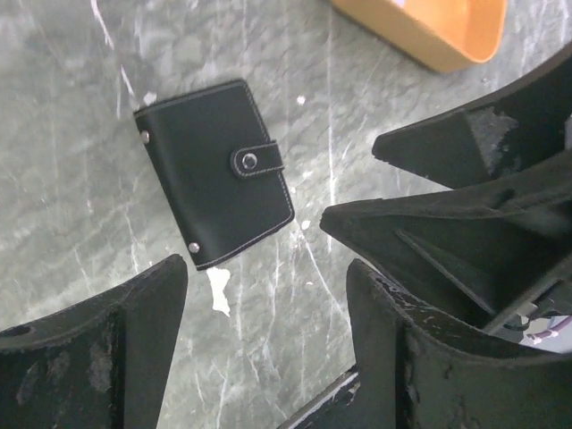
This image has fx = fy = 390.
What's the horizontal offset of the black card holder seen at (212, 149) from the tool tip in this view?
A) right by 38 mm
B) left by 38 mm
B

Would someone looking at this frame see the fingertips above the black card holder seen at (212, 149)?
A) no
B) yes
A

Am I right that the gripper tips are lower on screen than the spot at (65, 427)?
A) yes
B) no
B

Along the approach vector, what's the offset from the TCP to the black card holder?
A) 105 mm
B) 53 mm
A

